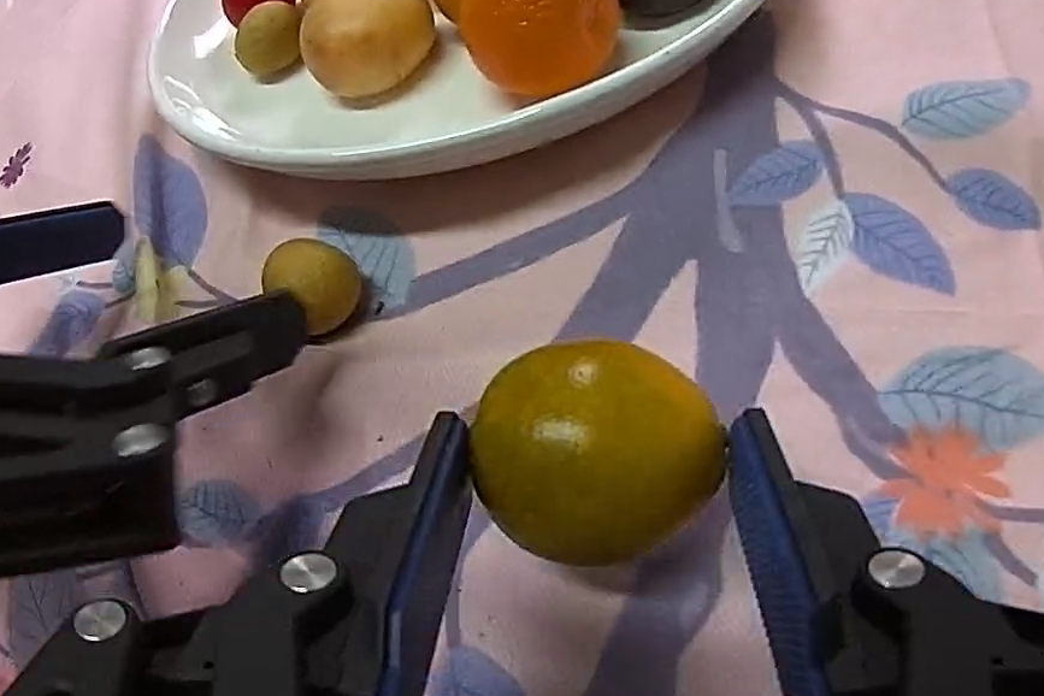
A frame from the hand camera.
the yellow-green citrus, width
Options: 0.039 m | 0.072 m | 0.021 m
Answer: 0.039 m
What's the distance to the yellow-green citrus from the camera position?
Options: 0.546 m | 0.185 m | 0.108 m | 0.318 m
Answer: 0.108 m
